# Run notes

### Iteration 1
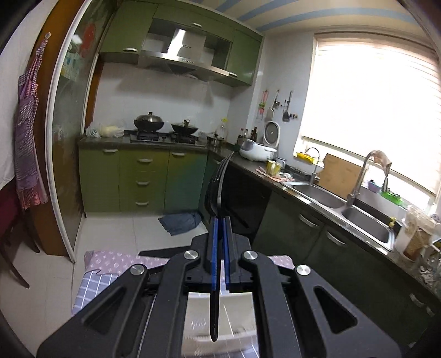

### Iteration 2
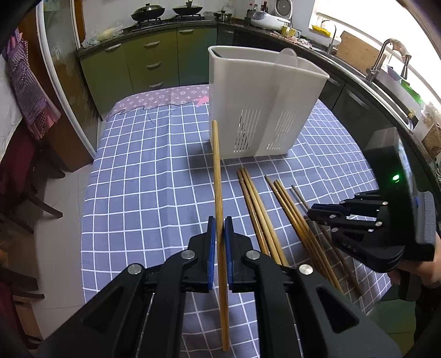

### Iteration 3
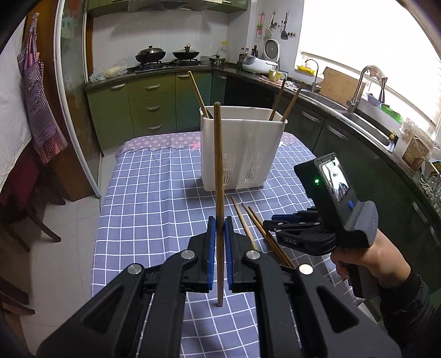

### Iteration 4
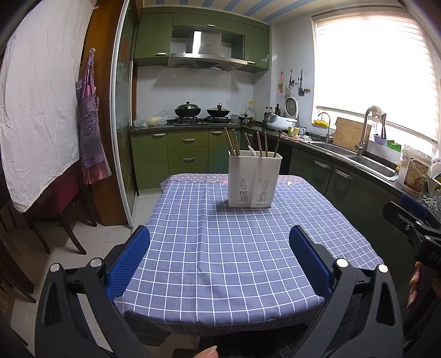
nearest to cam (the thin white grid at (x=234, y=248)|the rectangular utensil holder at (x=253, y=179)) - The thin white grid.
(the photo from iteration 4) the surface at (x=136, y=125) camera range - 175.3 cm.
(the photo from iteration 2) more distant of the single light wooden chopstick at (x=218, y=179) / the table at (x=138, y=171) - The table.
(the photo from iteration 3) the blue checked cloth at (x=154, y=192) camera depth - 33.3 cm.
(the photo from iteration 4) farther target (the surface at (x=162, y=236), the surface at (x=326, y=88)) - The surface at (x=326, y=88).
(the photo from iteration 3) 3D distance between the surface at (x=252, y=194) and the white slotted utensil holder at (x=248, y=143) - 11.9 cm.
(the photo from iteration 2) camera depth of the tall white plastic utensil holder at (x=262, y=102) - 17.6 cm.
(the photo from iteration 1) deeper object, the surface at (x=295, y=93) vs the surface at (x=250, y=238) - The surface at (x=295, y=93).
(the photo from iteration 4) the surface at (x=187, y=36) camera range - 166.0 cm.
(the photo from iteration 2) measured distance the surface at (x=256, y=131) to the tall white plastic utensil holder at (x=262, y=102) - 4.9 cm.
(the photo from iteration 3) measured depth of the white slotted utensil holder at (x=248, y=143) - 27.7 cm.
